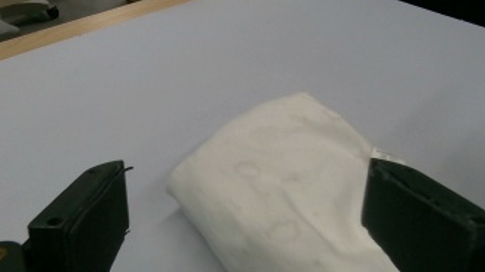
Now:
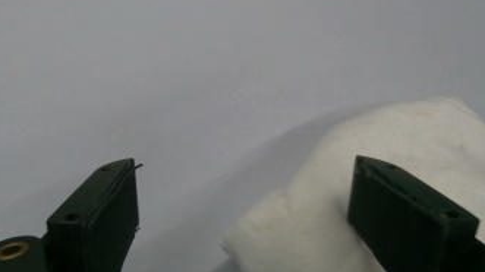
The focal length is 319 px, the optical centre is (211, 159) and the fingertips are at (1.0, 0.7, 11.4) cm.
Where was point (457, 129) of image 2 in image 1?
[305, 107]
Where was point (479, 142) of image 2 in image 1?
[315, 113]
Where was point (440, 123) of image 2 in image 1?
[292, 107]
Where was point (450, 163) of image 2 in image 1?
[298, 127]
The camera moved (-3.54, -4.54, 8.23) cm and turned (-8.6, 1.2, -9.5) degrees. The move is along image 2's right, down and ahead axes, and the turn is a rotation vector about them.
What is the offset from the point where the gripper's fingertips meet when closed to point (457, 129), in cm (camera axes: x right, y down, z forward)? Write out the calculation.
Match in image 1: (305, 107)
Lens distortion: small
Corrected for the turn = (305, 107) rotated by (8.6, -1.2, 9.5) degrees = (312, 73)
Disparity in x = 312 - 457 = -145 px
Pixels from centre = 312 - 211 = 101 px
Depth = (focal length * move right - pixels from centre * move ahead) / disparity = (319 * (-3.54) - 101 * 8.23) / (-145) = (-1129.26 - 831.23) / (-145) = -1960.49 / (-145) = 13.5 cm
Right of the camera ≈ 10.6 cm
Down from the camera ≈ -1.3 cm
From the fingertips = (right, down, depth) - fingertips = (10.6, -1.3, 13.5) - (1.0, 0.7, 11.4) = (9.6, -2.0, 2.1) cm
If I closed now, would that point be between the fingertips? no
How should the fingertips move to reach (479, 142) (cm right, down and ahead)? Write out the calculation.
Match in image 1: (315, 113)
Lens distortion: small
Corrected for the turn = (315, 113) rotated by (8.6, -1.2, 9.5) degrees = (321, 81)
Disparity in x = 321 - 479 = -158 px
Pixels from centre = 321 - 211 = 110 px
Depth = (focal length * move right - pixels from centre * move ahead) / disparity = (319 * (-3.54) - 110 * 8.23) / (-158) = (-1129.26 - 905.3) / (-158) = -2034.56 / (-158) = 12.9 cm
Right of the camera ≈ 11.0 cm
Down from the camera ≈ -0.7 cm
From the fingertips = (right, down, depth) - fingertips = (11.0, -0.7, 12.9) - (1.0, 0.7, 11.4) = (10.0, -1.4, 1.5) cm
If I closed now, would that point be between the fingertips? no
